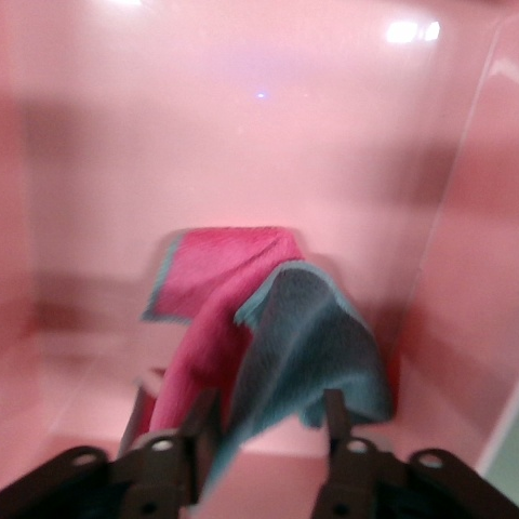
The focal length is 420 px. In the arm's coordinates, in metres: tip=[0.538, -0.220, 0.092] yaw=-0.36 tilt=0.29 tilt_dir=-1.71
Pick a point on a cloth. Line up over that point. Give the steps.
Cloth: pixel (267, 336)
Where the gripper would land: (273, 402)
Offset right in the picture ≈ -0.002 m
Offset up in the picture ≈ 0.019 m
Picture right, in the arm's axes = (cos(yaw), sin(yaw)) = (cos(-0.36), sin(-0.36)) = (0.936, -0.352)
Picture up, in the arm's axes = (-sin(yaw), cos(yaw)) = (0.352, 0.936)
Move = offset right * picture right + offset up * picture up = -0.002 * (0.936, -0.352) + 0.019 * (0.352, 0.936) = (0.005, 0.018) m
Goal = tip + move = (0.538, -0.220) + (0.005, 0.018) = (0.543, -0.202) m
Distance to move = sqrt(0.005^2 + 0.018^2) = 0.019 m
Already lined up (within 0.02 m)? 0.019 < 0.02, so yes
